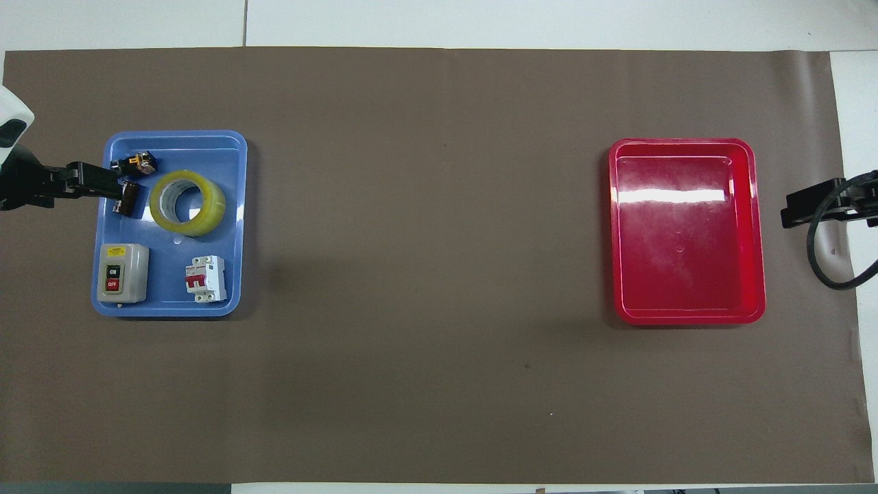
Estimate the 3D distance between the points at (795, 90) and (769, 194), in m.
0.208
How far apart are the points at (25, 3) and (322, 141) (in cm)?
65.5
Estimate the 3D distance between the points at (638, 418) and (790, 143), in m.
0.586
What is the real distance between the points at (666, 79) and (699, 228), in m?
0.289
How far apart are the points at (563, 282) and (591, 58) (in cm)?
43.0
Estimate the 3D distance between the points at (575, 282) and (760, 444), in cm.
42.0
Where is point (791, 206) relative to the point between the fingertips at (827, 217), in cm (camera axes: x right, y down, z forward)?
-7.5, -0.8, -4.9
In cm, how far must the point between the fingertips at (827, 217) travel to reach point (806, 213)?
9.9
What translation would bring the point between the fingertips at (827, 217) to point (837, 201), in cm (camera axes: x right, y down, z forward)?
-7.1, -0.9, -9.6
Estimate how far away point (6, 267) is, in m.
0.850
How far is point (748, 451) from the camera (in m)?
0.816
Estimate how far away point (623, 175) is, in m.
0.867
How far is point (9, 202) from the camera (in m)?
0.484
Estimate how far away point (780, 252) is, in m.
0.840
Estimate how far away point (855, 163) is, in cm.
87.4
